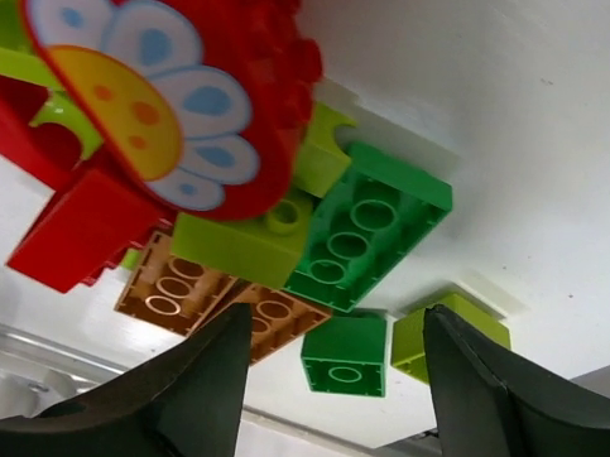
**Looking from the gripper camera, is the orange plate at (185, 298) or the light green brick at (246, 245) the one closer to the fingertips?**
the light green brick

**Which direction on screen, down or up, brings the light green brick at (246, 245) to the little green brick at (345, 356)?**
down

**Which horizontal direction does the dark green brick at (375, 226) take toward the orange plate at (185, 298) in this image, right or left?**
left

**As the image shows it, is the orange plate at (185, 298) left or right of the little green brick at (345, 356)?**
left

**The dark green brick at (375, 226) stays where it is. Does the little green brick at (345, 356) need to move up or down in the image to get there?**
up

**Does the light green brick at (246, 245) lie farther from the camera than the little green brick at (345, 356), or closer to it?**
closer

